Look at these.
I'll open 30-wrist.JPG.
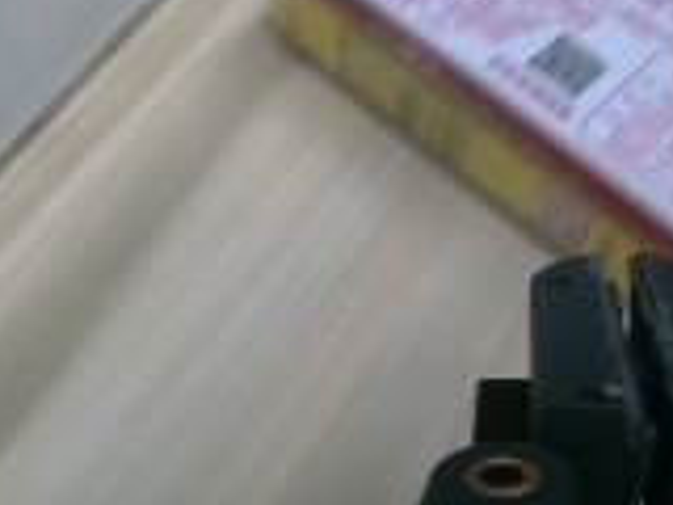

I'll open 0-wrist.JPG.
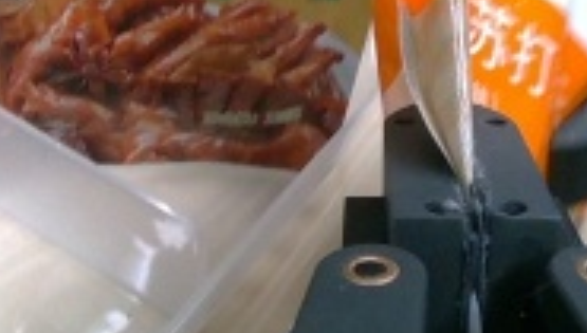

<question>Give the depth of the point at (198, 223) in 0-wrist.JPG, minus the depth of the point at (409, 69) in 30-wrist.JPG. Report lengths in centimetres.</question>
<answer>14.7 centimeters.</answer>
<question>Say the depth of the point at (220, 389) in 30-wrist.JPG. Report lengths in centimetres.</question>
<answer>15.3 centimeters.</answer>
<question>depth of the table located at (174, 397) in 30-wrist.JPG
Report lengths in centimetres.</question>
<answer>15.2 centimeters.</answer>
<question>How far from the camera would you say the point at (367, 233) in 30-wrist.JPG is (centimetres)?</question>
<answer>16.7 centimeters.</answer>
